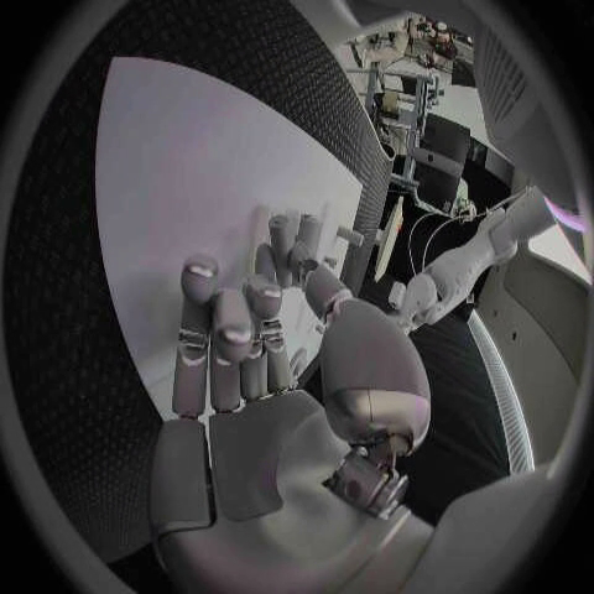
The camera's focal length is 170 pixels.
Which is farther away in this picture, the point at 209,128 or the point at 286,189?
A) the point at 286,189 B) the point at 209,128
A
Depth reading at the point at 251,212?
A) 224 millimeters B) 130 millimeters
B
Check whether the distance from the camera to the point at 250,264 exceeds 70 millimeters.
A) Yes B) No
A
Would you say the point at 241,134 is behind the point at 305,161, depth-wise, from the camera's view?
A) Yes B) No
B
